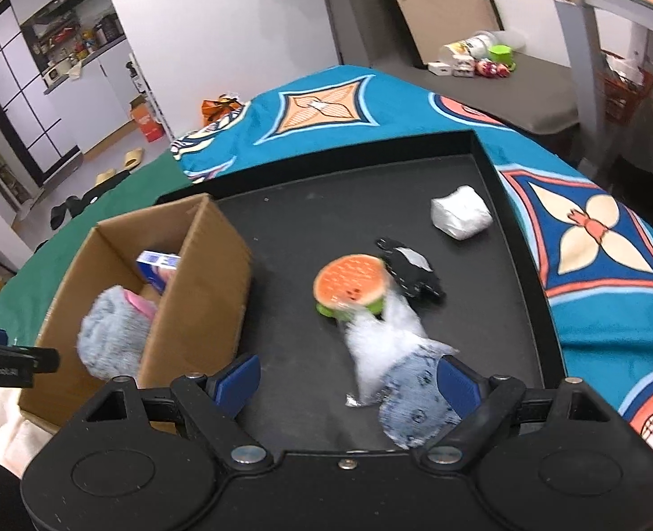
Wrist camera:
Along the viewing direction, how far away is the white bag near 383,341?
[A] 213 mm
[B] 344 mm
[A] 213 mm
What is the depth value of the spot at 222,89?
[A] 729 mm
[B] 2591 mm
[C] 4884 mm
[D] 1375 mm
[D] 1375 mm
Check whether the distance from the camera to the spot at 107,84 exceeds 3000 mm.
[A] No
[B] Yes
[A] No
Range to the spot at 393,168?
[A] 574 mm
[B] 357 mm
[B] 357 mm
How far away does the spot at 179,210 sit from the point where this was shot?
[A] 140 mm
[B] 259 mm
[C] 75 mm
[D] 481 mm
[B] 259 mm
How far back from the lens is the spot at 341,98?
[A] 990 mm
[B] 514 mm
[B] 514 mm
